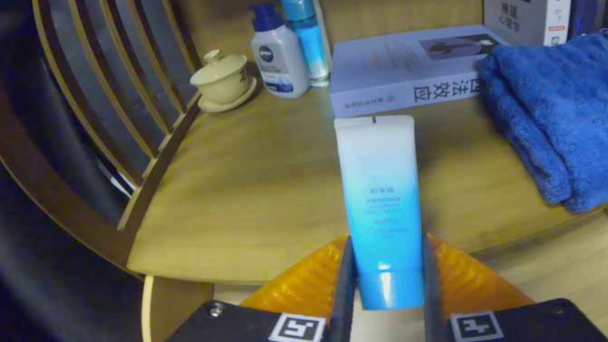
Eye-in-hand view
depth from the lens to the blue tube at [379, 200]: 12.9 cm.
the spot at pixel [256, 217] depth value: 24.1 cm.
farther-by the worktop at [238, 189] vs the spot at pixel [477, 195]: 8.4 cm.
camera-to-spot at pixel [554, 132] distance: 13.9 cm.
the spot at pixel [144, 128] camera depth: 30.0 cm.
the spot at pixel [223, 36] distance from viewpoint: 38.8 cm.
